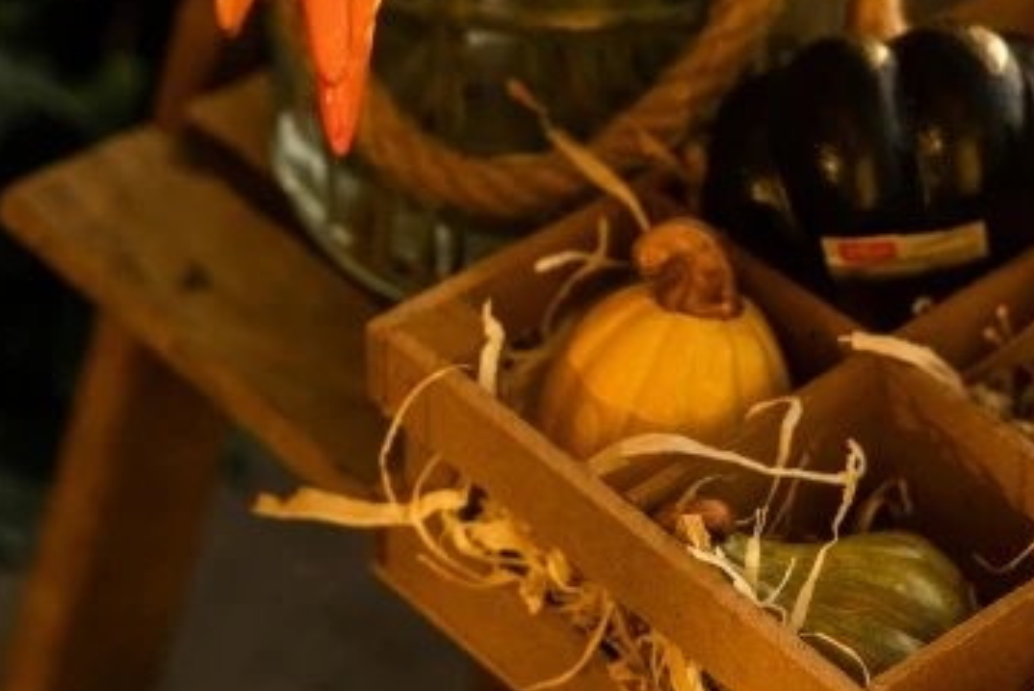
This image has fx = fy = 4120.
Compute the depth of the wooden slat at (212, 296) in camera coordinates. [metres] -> 1.044 metres
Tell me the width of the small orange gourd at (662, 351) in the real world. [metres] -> 0.052 metres
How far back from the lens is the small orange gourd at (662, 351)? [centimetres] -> 87.9 centimetres
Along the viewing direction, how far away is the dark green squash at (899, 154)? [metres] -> 0.908 metres
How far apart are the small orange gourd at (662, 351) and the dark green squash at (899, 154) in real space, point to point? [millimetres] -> 73 millimetres
